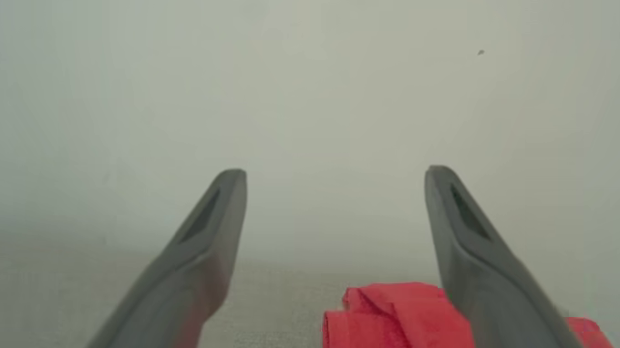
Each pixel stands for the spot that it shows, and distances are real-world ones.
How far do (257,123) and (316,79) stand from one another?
0.082 meters

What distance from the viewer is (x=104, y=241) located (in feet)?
1.868

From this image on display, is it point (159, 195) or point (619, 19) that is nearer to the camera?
point (619, 19)

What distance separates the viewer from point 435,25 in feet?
1.473

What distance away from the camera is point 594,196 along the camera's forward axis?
504mm

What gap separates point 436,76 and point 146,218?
375 mm

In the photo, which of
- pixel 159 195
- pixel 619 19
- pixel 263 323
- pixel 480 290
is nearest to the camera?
pixel 480 290

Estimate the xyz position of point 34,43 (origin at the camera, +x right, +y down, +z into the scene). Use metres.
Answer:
(-0.287, -0.137, 0.488)

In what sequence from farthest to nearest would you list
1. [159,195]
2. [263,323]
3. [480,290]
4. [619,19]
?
[159,195] → [619,19] → [263,323] → [480,290]

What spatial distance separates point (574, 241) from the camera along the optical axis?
528 mm

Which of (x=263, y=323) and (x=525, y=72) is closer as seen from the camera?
(x=263, y=323)

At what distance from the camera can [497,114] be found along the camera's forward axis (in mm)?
478

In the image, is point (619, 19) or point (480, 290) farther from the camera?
point (619, 19)

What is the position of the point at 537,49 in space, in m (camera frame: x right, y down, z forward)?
(0.237, -0.131, 0.449)

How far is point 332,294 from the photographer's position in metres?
0.383

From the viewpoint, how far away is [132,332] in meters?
0.070

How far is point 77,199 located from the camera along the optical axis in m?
0.553

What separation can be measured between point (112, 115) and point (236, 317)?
11.35 inches

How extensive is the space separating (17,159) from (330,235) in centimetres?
36.9

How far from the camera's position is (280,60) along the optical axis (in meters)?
0.475

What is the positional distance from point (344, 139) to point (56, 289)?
0.300m

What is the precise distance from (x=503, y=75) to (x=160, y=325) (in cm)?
47.0

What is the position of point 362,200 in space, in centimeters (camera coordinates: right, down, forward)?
(6.2, 3.1, 52.8)
